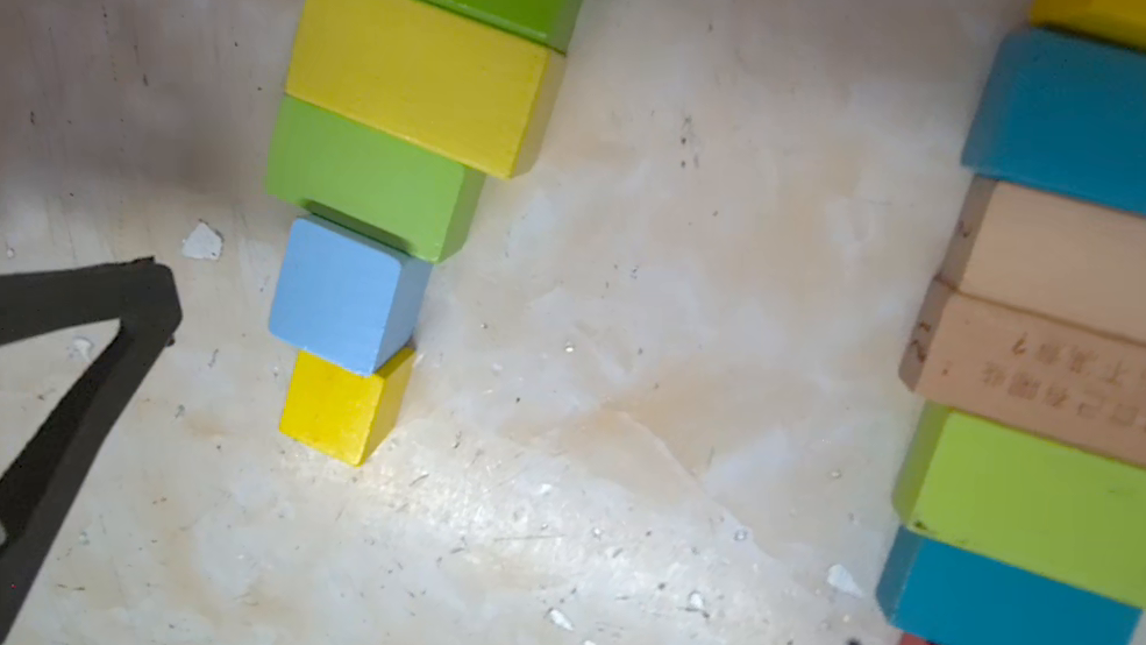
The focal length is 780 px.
If a curtain were drawn across the photo starting from the left edge, would the light blue cube @ (346, 299) be hidden before the centre is? Answer in JSON. Answer: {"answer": "yes"}
If you had to point to where the light blue cube @ (346, 299) isn't, would you point left or right of centre? Answer in JSON. Answer: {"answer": "right"}
